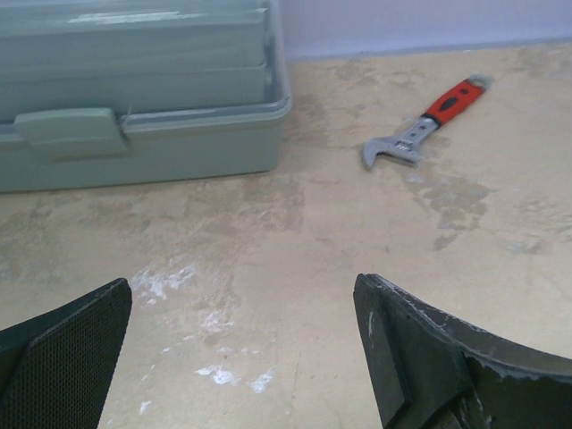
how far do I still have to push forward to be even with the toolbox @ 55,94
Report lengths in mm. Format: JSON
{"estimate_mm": 238}
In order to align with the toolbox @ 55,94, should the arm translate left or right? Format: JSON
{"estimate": "left"}
